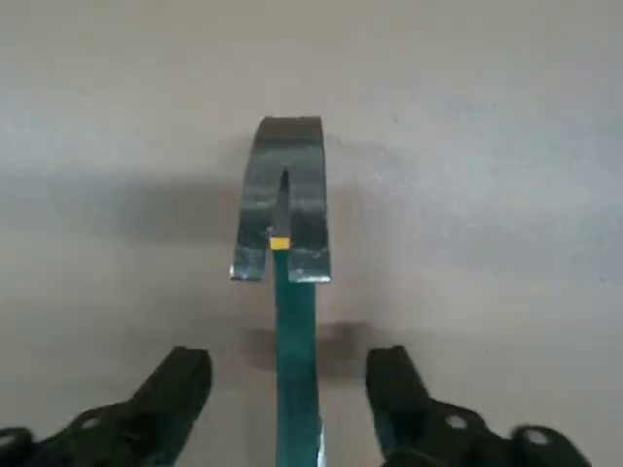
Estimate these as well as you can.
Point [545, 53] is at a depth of 18 centimeters.
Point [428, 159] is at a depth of 18 centimeters.
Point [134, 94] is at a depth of 18 centimeters.
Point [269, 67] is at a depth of 18 centimeters.
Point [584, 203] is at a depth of 18 centimeters.
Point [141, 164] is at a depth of 18 centimeters.
